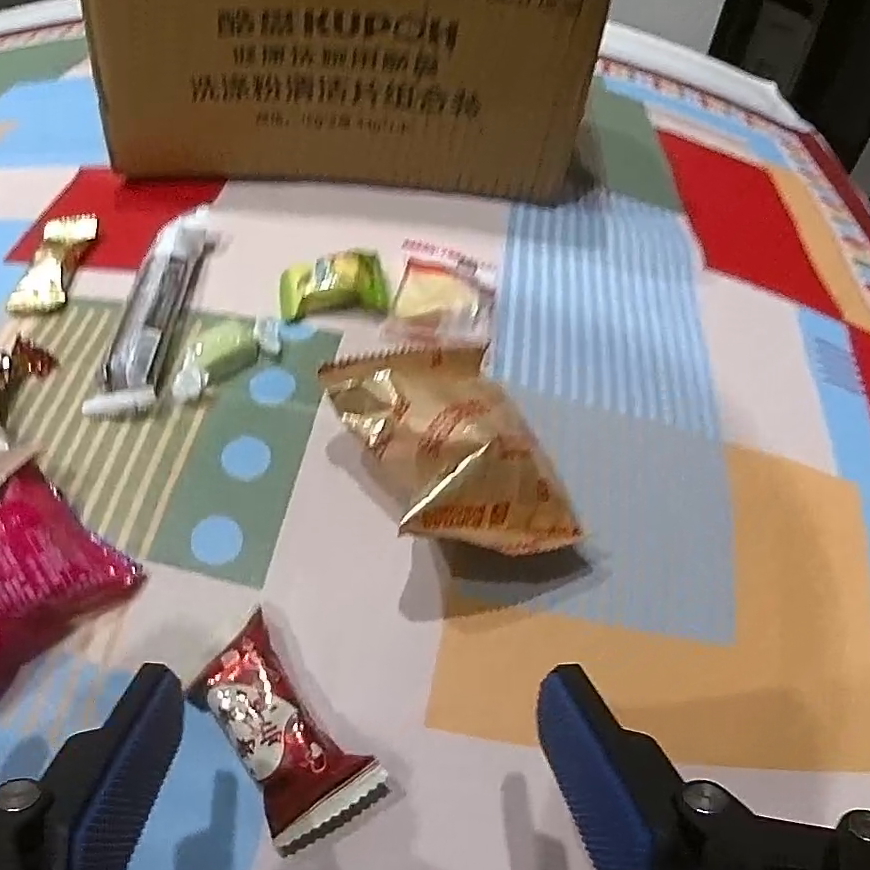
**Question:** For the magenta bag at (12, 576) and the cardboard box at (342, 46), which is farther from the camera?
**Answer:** cardboard box

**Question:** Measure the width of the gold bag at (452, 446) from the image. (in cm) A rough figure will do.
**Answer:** 5

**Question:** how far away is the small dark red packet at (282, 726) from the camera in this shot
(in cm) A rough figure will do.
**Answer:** 15

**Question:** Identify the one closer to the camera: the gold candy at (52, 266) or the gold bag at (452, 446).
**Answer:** gold bag

